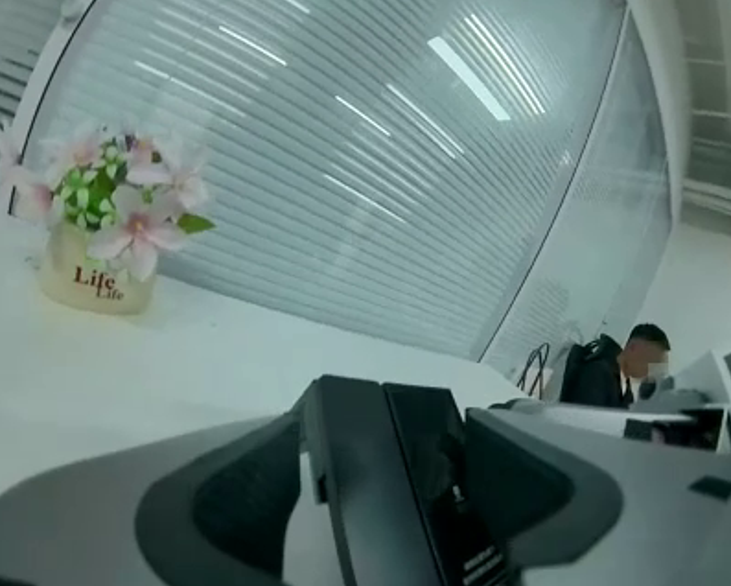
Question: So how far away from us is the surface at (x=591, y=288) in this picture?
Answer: Maybe 100.8 cm.

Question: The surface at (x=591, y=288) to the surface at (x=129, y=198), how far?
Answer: That's roughly 144.1 cm.

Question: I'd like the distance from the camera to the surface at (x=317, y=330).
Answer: Close to 47.4 cm.

